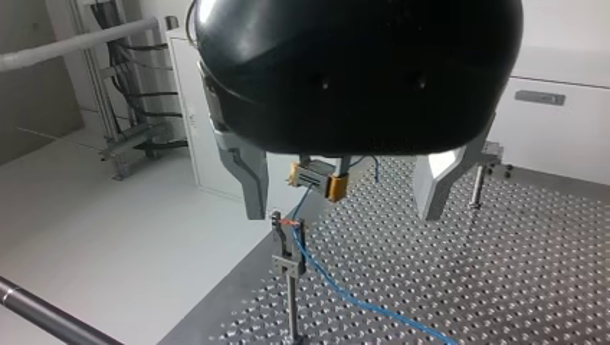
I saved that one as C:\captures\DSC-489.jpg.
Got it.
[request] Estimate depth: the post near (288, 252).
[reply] Close to 41.8cm.
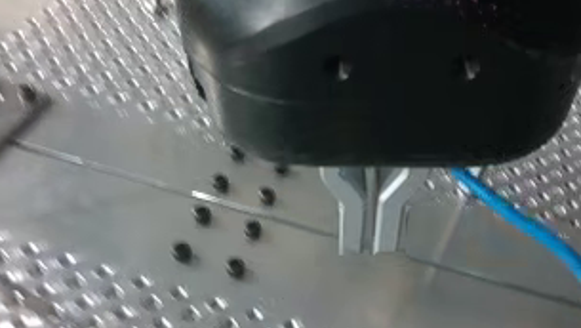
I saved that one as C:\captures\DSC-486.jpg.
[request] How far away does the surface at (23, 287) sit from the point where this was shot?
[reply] Approximately 28.9cm.
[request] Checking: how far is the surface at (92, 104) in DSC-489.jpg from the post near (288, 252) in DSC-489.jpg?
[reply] roughly 256.5cm
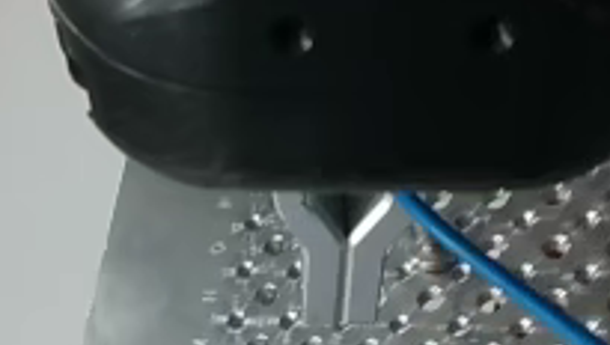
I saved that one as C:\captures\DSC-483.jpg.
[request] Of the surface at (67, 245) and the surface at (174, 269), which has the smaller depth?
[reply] The surface at (174, 269) is nearer the lens.
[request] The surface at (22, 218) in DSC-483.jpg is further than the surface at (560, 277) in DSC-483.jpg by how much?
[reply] 98.8cm farther.
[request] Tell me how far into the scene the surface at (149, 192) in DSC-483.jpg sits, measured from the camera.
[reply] The camera is 36.5cm from the surface at (149, 192) in DSC-483.jpg.
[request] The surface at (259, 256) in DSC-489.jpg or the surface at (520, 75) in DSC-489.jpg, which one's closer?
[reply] The surface at (259, 256) in DSC-489.jpg is the nearer one.
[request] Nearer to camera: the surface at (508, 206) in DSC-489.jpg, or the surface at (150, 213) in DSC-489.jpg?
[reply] Going with the surface at (508, 206) in DSC-489.jpg.
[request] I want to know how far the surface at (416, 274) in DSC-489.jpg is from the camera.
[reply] It's about 56.8cm away.
